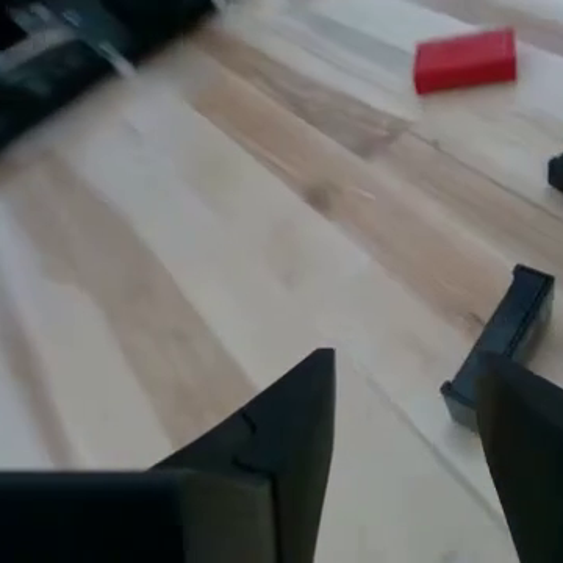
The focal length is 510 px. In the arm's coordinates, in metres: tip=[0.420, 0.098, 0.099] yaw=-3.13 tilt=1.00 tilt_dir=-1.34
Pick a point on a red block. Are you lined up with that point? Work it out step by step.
Red block: at (460, 61)
Going straight down, the gripper lands at: (476, 486)
Error right in the image: about 0.023 m, after correcting for the viewing angle (in raw pixels, the point is left of the landing spot)
Error up in the image: about 0.241 m
Image right, in the arm's axes = (cos(yaw), sin(yaw)) = (cos(-3.13), sin(-3.13)) = (-1.000, -0.012)
Image up, in the arm's axes = (-sin(yaw), cos(yaw)) = (0.012, -1.000)
Move = error right * image right + error up * image up = 0.023 * (-1.000, -0.012) + 0.241 * (0.012, -1.000) = (-0.020, -0.241) m
New position = tip + move = (0.420, 0.098) + (-0.020, -0.241) = (0.400, -0.143) m
Distance to move = sqrt((-0.020)^2 + (-0.241)^2) = 0.242 m
Lined up (within 0.02 m)? 0.242 >= 0.02, so no
